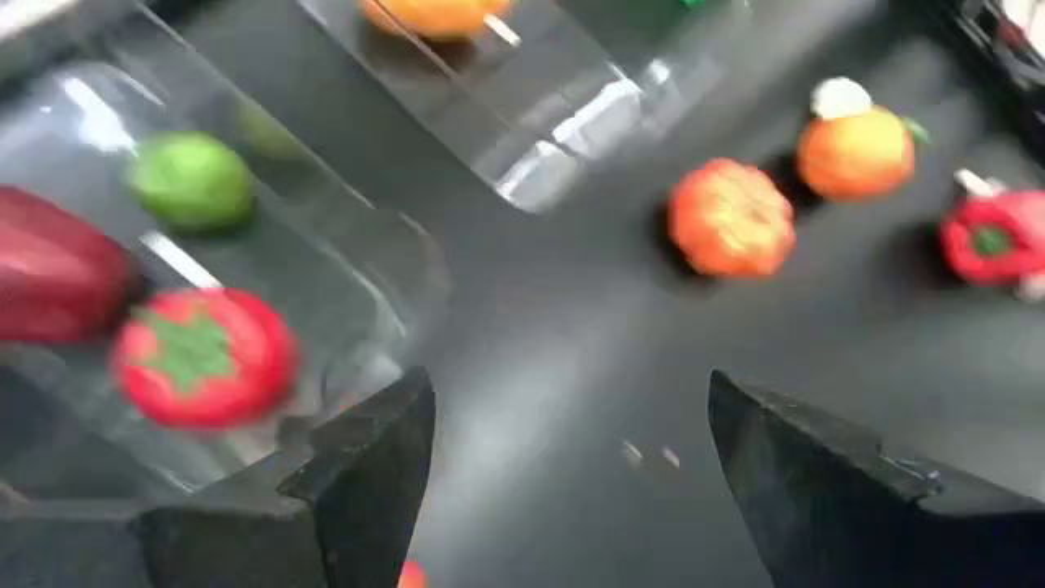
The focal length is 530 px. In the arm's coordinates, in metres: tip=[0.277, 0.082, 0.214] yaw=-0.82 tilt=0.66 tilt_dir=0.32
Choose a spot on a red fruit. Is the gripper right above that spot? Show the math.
Red fruit: at (67, 275)
Going straight down, the gripper lands at: (431, 415)
Error right in the image ≈ -0.168 m
Error up in the image ≈ 0.056 m
Image right, in the arm's axes = (cos(yaw), sin(yaw)) = (cos(-0.82), sin(-0.82)) = (0.682, -0.731)
Image up, in the arm's axes = (-sin(yaw), cos(yaw)) = (0.731, 0.682)
Move = error right × image right + error up × image up = -0.168 × (0.682, -0.731) + 0.056 × (0.731, 0.682) = (-0.074, 0.161) m
Goal = tip + move = (0.277, 0.082) + (-0.074, 0.161) = (0.203, 0.243) m
Length of the move = √((-0.074)² + 0.161²) = 0.177 m
Lined up (within 0.02 m)? 0.177 ≥ 0.02, so no
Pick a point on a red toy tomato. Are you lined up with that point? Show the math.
Red toy tomato: at (204, 361)
Going straight down, the gripper lands at: (431, 415)
Error right in the image ≈ -0.108 m
Error up in the image ≈ 0.020 m
Image right, in the arm's axes = (cos(yaw), sin(yaw)) = (cos(-0.82), sin(-0.82)) = (0.682, -0.731)
Image up, in the arm's axes = (-sin(yaw), cos(yaw)) = (0.731, 0.682)
Move = error right × image right + error up × image up = -0.108 × (0.682, -0.731) + 0.020 × (0.731, 0.682) = (-0.059, 0.093) m
Goal = tip + move = (0.277, 0.082) + (-0.059, 0.093) = (0.218, 0.175) m
Length of the move = √((-0.059)² + 0.093²) = 0.110 m
Lined up (within 0.02 m)? 0.110 ≥ 0.02, so no
